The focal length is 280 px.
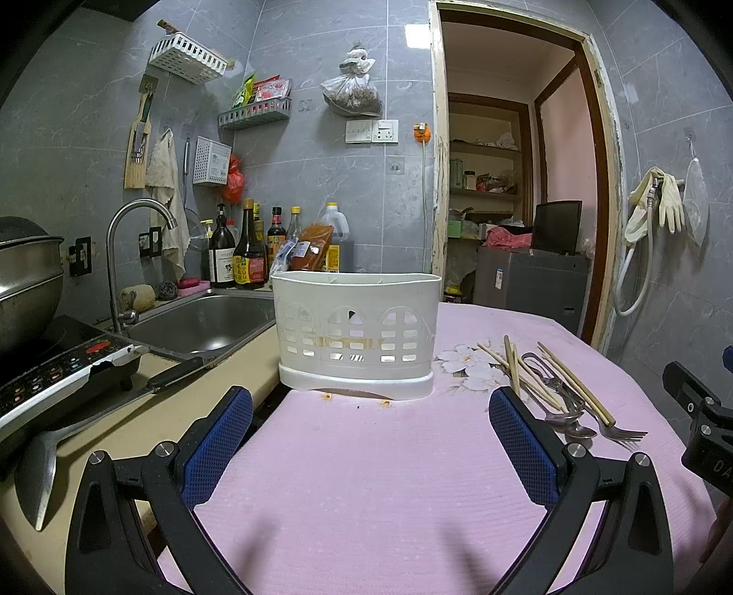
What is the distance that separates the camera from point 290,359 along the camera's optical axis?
31.1 centimetres

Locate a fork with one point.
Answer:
[626,433]

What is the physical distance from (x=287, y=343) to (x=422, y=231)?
0.67 meters

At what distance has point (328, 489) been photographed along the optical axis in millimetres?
171

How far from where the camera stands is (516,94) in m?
1.50

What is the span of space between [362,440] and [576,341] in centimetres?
46.5

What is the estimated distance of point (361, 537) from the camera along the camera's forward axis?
13.1 centimetres

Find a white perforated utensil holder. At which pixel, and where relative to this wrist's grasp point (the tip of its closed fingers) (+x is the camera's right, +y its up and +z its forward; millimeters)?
(356, 334), offset (-11, 9, 149)

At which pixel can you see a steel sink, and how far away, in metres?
(202, 321), 0.681 metres

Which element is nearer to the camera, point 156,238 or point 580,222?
point 156,238

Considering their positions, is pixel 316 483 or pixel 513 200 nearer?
pixel 316 483

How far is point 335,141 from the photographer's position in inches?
31.70

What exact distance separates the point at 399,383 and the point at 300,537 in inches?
7.49

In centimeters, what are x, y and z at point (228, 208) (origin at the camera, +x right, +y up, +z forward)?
(-50.2, 36.3, 88.0)

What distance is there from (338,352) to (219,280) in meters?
0.64

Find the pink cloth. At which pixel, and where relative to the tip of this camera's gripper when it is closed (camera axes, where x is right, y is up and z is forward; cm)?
(367,458), offset (0.0, -8.6, 7.5)

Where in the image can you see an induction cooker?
(55, 366)

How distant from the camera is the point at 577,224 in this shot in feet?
3.46

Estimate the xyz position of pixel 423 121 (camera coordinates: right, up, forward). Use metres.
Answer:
(0.179, 0.605, 0.745)

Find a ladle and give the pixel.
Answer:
[39,472]

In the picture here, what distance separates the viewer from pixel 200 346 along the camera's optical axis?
653 mm

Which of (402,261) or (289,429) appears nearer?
(289,429)

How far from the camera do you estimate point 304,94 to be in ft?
2.52
